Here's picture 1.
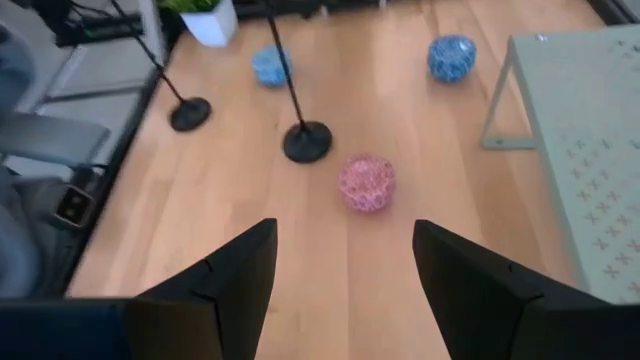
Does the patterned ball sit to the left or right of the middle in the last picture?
right
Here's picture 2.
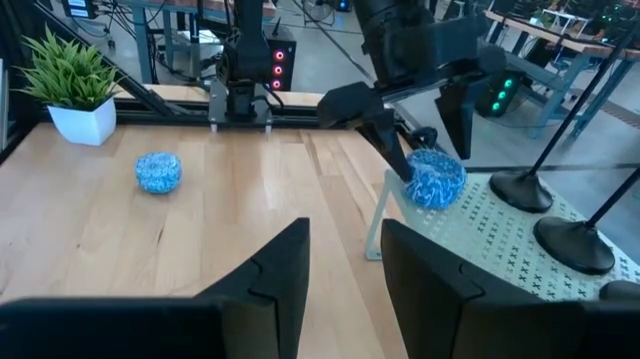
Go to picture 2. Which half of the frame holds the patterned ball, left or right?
left
